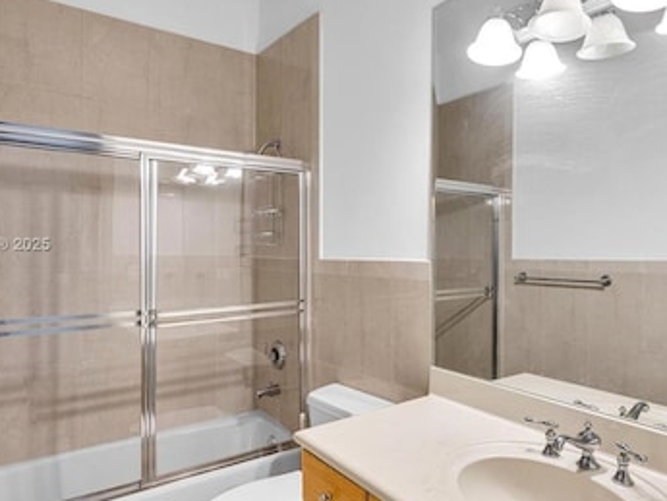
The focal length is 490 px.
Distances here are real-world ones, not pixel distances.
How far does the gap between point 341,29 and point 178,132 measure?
1.09m

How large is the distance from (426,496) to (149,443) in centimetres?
171

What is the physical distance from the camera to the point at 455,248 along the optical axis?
1516mm

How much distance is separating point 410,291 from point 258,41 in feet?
6.32

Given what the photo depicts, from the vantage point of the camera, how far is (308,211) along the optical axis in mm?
2387

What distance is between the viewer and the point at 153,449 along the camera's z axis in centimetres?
229

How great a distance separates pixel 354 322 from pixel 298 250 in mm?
557

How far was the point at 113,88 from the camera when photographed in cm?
259

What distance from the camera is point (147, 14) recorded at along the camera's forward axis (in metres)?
2.66

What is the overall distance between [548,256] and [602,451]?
19.2 inches

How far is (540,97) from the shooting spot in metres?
1.24

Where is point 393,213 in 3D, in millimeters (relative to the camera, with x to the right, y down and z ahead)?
(241, -138, 1806)

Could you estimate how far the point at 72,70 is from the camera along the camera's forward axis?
8.24 ft

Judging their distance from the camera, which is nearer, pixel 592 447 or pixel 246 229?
pixel 592 447

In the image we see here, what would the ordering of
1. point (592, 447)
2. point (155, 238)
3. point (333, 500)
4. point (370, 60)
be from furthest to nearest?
point (155, 238), point (370, 60), point (333, 500), point (592, 447)

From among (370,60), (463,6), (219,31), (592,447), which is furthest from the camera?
(219,31)

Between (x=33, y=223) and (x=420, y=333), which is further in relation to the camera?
(x=33, y=223)

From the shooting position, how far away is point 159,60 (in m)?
2.69

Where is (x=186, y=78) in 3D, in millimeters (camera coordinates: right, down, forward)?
(-736, -913, 2756)

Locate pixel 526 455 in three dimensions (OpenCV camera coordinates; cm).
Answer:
(45, 48, 107)

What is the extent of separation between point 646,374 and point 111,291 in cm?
211

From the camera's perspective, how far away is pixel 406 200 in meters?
1.74

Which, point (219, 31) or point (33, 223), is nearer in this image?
point (33, 223)
